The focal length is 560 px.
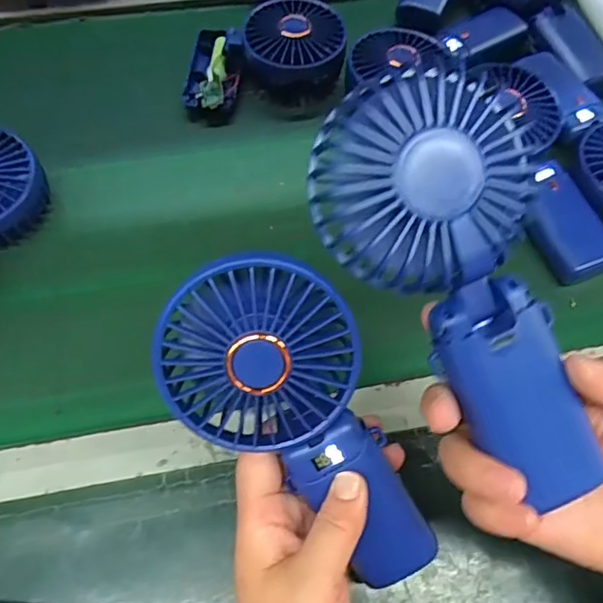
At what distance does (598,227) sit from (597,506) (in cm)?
23.1

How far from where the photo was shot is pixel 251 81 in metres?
0.49

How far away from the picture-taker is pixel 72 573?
31.3 centimetres

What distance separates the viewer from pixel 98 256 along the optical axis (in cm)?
44.6

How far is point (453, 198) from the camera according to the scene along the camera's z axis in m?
0.20

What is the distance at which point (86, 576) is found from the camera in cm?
31.3

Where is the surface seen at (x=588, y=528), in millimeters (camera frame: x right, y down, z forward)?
(125, 99, 245)

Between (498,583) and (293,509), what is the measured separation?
13.5cm

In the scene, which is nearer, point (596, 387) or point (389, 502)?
point (596, 387)

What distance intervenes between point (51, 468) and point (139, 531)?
71 mm

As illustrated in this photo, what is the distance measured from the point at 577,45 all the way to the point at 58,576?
561mm

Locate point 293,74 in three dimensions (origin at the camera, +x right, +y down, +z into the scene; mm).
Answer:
(-6, -187, 461)

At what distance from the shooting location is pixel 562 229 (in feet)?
1.33

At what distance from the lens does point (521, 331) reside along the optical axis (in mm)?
218

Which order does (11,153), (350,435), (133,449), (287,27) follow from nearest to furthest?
(350,435)
(133,449)
(11,153)
(287,27)

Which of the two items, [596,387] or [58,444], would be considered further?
[58,444]

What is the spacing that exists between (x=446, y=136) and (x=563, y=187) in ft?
0.84

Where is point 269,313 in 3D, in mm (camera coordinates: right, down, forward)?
(-15, 6, 257)

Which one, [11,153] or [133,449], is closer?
[133,449]

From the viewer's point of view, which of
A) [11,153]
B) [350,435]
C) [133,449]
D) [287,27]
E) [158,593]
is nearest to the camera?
[350,435]

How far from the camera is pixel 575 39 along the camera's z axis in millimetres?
491

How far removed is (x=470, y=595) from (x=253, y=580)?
139mm

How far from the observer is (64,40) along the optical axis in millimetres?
521
